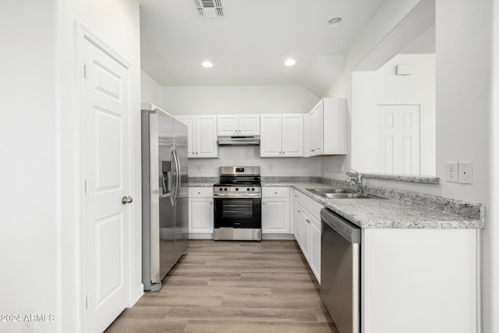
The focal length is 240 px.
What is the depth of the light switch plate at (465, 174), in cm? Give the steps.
Edge pixels: (465, 161), (465, 184)
Actual span ≈ 12.6 cm
Span in pixels = 184 − 161 = 23 px
Distance from the camera = focal length × actual span ÷ span in pixels = 240 × 12.6 ÷ 23 = 131.5 cm
